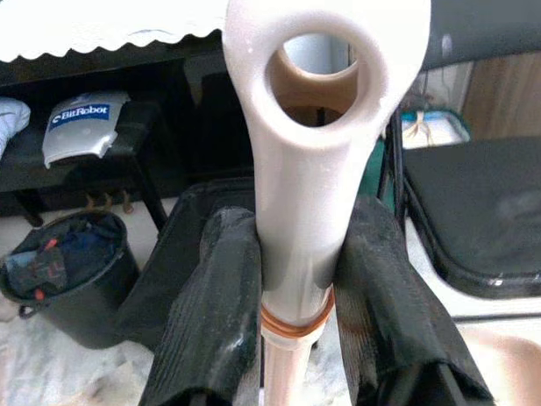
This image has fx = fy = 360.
The scene depth at point x=333, y=159 is 6.2 centimetres.
Of point x=110, y=146 and point x=458, y=256, the shallower in depth is point x=458, y=256.
Looking through the camera, point x=501, y=224 is about 57.2 centimetres away.
Taking depth into account, point x=381, y=258 and point x=121, y=238 are 92.1 centimetres apart.
Looking at point x=381, y=258 and point x=20, y=280, the one further back is point x=20, y=280.
The vector from point x=110, y=146 to point x=501, y=224 has a length of 81.6 centimetres.
In this image, the depth of point x=121, y=238 is roughly 89.9 centimetres.
